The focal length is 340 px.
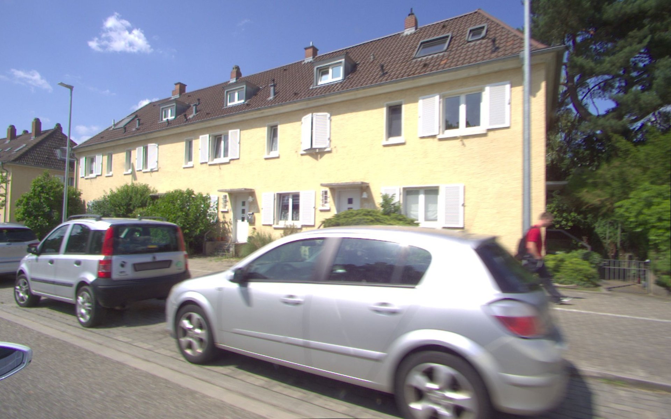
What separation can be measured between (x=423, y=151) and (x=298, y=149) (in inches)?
205

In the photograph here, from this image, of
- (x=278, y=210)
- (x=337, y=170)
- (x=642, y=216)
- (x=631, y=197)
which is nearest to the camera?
(x=642, y=216)

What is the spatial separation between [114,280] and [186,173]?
14.0m

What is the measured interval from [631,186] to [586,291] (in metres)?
3.64

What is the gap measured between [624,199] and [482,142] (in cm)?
396

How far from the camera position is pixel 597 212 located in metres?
11.7

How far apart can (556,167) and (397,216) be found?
1592 centimetres

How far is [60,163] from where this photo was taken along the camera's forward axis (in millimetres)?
31375

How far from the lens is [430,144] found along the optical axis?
1139cm

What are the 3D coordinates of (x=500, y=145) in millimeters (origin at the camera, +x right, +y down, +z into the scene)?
(4948, -2055, 10322)

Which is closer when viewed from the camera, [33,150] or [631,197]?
[631,197]

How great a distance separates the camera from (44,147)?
31.6 meters

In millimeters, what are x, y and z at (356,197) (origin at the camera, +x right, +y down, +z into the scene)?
(770, -657, 12942)

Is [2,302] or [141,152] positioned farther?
[141,152]

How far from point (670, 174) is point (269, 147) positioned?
13.1 meters

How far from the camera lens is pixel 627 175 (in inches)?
347

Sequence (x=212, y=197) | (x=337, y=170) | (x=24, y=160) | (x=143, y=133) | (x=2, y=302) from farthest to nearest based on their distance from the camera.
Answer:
(x=24, y=160) → (x=143, y=133) → (x=212, y=197) → (x=337, y=170) → (x=2, y=302)

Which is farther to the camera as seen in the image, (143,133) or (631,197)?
(143,133)

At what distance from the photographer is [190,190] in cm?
1492

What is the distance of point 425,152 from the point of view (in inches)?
452

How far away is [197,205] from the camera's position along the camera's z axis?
47.5 ft

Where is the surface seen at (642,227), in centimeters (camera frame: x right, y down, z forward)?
(734, 26, 821)

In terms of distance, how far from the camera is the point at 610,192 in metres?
9.94
